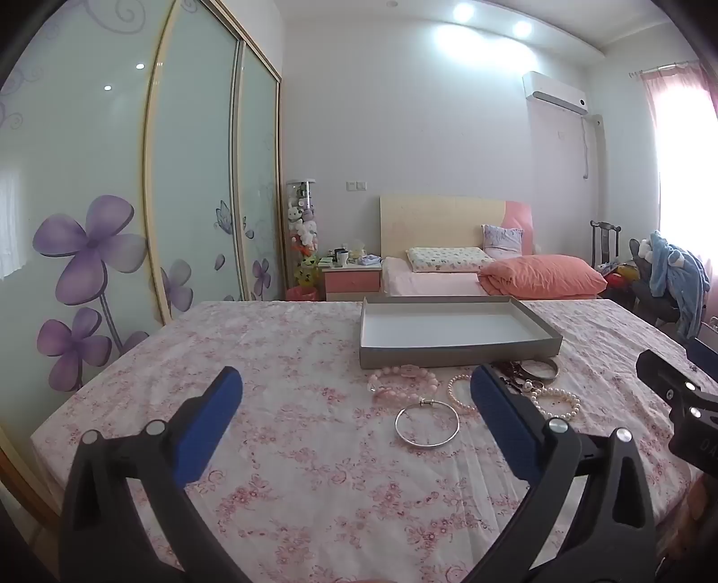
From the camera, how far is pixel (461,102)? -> 6.5 ft
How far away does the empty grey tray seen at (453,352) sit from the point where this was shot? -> 1.2 ft
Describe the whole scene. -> In a bright bedroom, dark gripper arms with blue pads reach over a surface covered in pink floral cloth, where bracelets lie near an empty shallow tray. Behind it are a bed with pink bedding, a small bedside cabinet and a wall-mounted air conditioner. Sliding doors decorated with purple flowers stand on the left, and a bright window with a pink curtain is on the right.
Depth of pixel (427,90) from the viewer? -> 6.5 ft
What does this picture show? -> A robot gripper's view of a bedroom, with a shallow tray and several bracelets laid out on a floral-covered surface in front of a bed.
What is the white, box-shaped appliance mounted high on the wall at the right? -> An air conditioner
